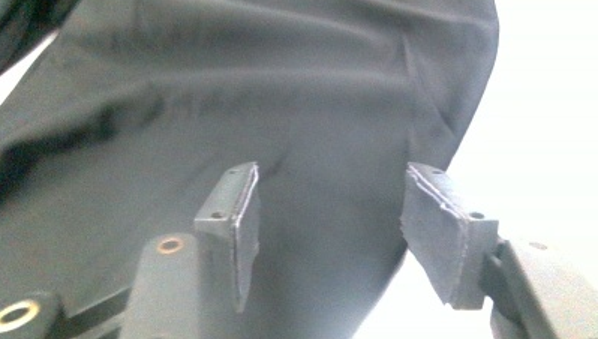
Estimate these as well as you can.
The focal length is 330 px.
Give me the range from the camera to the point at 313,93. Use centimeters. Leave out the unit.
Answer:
14.9
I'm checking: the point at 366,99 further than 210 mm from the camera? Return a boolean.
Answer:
False
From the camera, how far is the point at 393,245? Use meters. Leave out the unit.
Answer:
0.104
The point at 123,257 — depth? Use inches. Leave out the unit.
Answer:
4.7
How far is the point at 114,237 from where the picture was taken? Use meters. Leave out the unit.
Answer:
0.123
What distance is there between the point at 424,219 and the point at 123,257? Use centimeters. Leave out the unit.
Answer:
10.4
